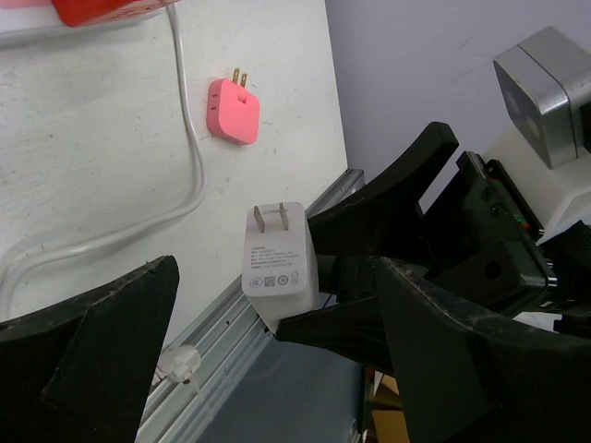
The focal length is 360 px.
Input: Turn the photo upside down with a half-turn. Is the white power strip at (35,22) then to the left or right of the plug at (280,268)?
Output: right
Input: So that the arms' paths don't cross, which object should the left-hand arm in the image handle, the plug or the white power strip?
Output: the white power strip
